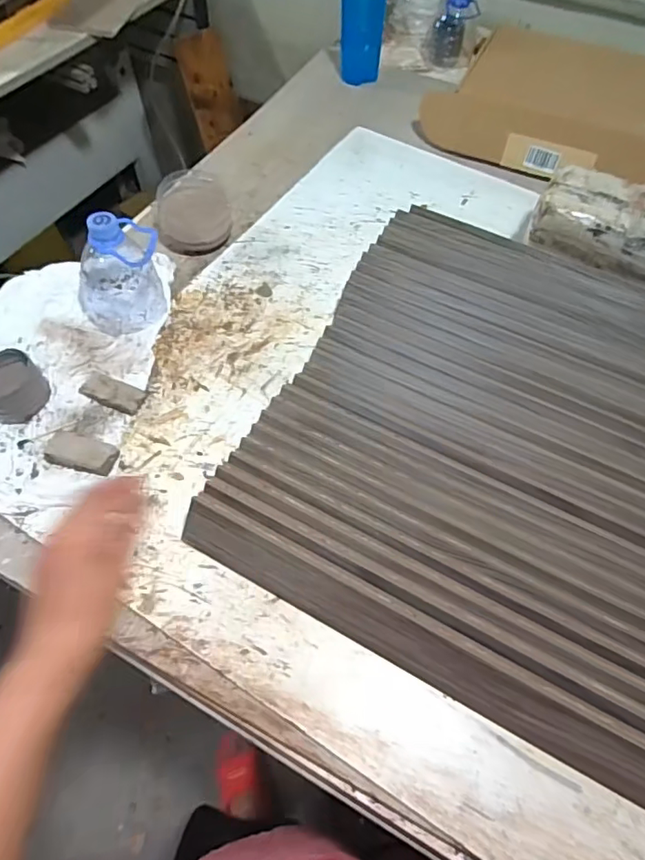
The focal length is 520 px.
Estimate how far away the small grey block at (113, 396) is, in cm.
59.1
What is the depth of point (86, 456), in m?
0.54
